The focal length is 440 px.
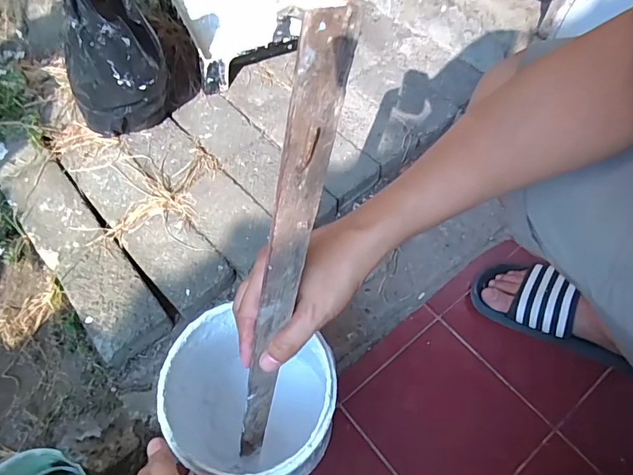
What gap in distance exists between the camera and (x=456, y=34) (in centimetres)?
94.2

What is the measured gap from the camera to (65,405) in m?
0.622

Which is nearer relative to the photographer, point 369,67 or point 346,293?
point 346,293

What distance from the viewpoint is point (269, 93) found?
91.9 cm

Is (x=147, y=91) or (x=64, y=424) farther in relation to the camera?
(x=147, y=91)

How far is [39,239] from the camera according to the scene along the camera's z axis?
0.731m

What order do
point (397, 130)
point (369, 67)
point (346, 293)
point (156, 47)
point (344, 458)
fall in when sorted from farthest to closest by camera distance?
point (369, 67) → point (397, 130) → point (156, 47) → point (344, 458) → point (346, 293)

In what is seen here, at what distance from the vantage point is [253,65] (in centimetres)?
94.8

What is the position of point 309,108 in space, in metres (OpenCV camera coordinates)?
(-0.004, -0.060, 0.203)

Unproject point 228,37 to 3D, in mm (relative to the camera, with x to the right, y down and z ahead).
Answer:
(-220, -496, 1067)

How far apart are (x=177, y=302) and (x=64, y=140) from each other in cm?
44.4

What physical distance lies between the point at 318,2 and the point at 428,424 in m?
0.938

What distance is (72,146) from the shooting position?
83.2 cm

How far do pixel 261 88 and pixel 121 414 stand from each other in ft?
2.196

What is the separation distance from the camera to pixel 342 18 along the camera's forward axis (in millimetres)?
180

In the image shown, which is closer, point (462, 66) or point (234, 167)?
point (234, 167)

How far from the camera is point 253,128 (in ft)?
2.852

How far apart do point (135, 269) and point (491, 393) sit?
0.572 m

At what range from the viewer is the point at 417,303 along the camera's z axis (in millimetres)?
715

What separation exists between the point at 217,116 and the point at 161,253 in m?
0.325

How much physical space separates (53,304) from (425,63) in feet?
2.864

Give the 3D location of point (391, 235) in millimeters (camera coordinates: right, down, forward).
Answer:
(56, -2, 335)

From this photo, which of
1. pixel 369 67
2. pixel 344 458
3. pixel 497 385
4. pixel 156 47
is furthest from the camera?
pixel 369 67
